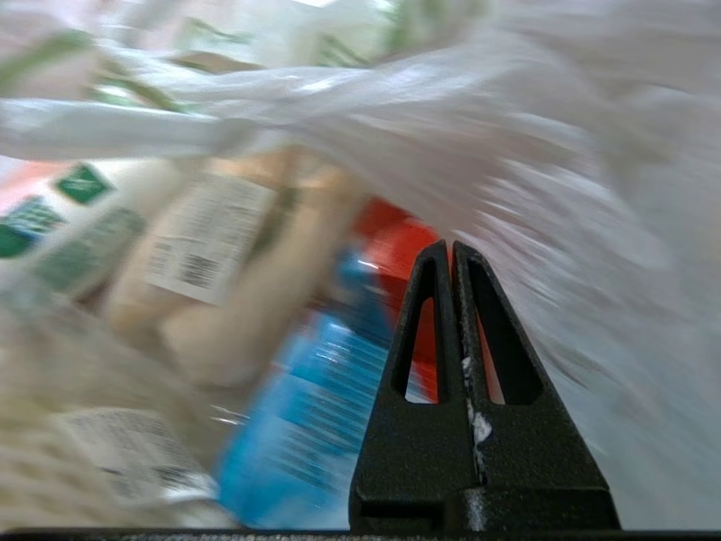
Which one is deeper in the image, point 292,379 or the barcode label located at 241,248?
It's the barcode label located at 241,248.
Could you check if point 233,211 is closer to the camera than 40 cm?
Yes.
I'm wondering how far the barcode label located at 241,248 is from point 140,423.
I'd say 8.4 cm.
In this picture, how far from the camera is point 136,377?
Roughly 22.4 cm from the viewpoint.
Less than 9.1 cm between the lens and point 140,423?
No.
